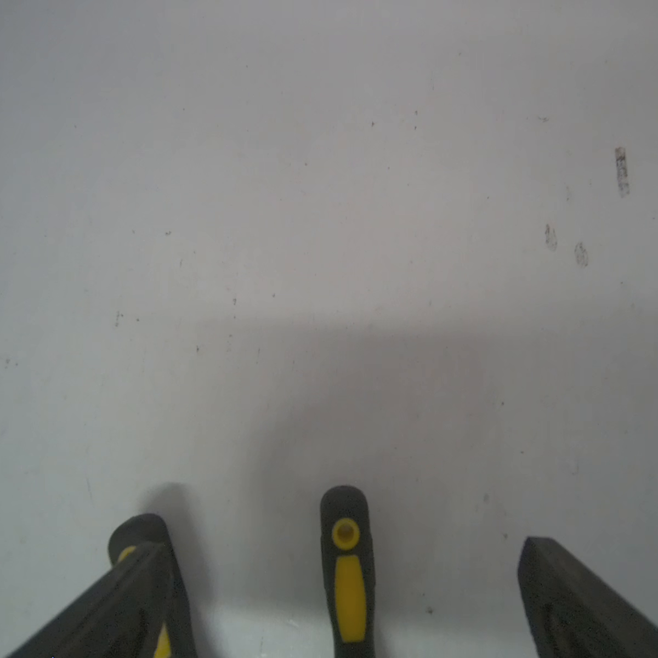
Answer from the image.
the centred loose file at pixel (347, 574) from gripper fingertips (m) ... 0.018
